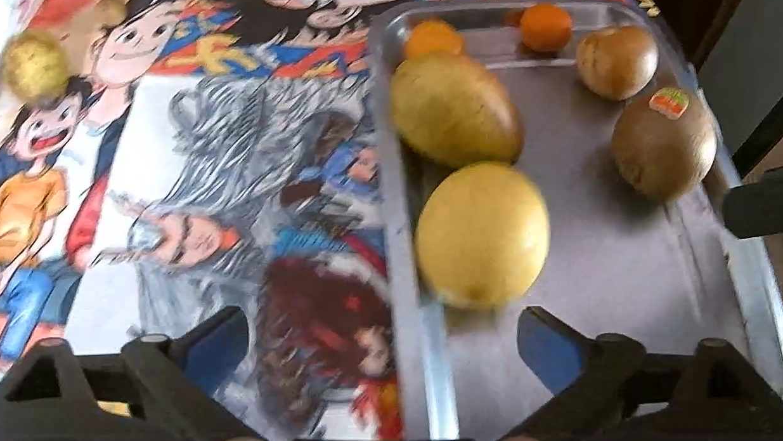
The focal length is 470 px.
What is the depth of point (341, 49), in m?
0.288
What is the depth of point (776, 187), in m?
0.118
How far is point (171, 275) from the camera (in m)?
0.210
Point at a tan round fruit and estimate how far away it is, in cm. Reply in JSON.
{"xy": [618, 60], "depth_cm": 22.9}
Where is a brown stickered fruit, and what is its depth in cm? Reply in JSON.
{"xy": [664, 146], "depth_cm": 19.6}
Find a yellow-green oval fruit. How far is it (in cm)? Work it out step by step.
Pixel: (454, 110)
Opposite edges: (391, 115), (513, 103)
Size in the image = sqrt((513 - 391)**2 + (115 - 103)**2) = 123 px
True size ~ 5.8 cm
Depth = focal length * true size / size in the image = 470 * 5.8 / 123 = 22.2 cm
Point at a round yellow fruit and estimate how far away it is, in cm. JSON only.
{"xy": [481, 233], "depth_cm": 17.1}
